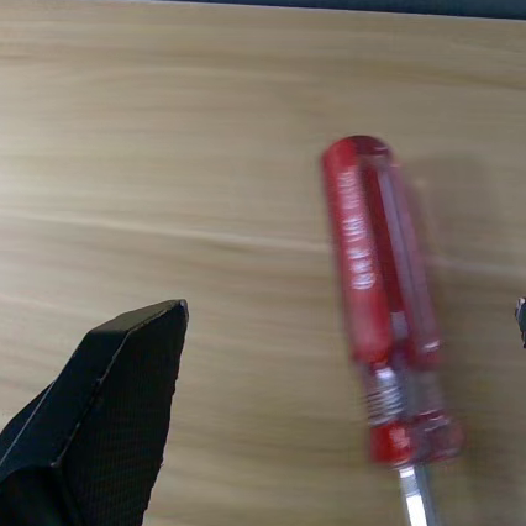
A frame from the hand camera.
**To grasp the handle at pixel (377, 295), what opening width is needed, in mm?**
about 24 millimetres

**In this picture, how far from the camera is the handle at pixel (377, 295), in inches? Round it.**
about 5 inches

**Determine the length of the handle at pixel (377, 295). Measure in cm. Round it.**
about 10 centimetres

